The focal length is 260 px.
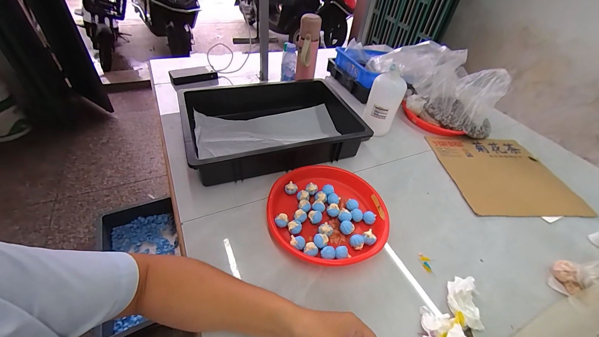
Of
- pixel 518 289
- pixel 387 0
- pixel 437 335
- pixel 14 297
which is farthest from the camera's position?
pixel 387 0

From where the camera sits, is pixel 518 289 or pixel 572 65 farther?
pixel 572 65

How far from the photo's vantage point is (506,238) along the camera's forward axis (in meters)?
0.567

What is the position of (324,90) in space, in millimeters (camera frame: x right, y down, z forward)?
(79, -244, 804)

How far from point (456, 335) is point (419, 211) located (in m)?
0.263

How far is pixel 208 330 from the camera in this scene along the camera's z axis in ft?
1.235

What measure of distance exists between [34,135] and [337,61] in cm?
184.5

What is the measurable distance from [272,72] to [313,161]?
719mm

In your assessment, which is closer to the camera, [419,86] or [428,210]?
[428,210]

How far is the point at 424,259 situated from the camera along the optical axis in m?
0.513

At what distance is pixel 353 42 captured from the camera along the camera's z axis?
1025 mm

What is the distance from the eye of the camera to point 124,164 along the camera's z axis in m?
1.510

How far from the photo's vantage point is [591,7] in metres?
1.516

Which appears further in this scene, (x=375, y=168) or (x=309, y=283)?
(x=375, y=168)

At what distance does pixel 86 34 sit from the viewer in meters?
2.061

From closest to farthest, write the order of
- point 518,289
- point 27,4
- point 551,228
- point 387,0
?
point 518,289 → point 551,228 → point 27,4 → point 387,0

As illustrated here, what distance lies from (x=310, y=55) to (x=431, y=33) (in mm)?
1651

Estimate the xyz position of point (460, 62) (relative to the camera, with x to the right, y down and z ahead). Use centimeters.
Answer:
(56.6, -37.3, 90.3)

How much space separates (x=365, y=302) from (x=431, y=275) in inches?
5.79

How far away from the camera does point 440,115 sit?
841 mm

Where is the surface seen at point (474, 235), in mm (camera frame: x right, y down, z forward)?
(387, 148, 569)

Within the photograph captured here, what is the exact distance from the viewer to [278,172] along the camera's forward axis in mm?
641

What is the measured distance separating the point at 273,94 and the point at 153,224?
37.04 inches
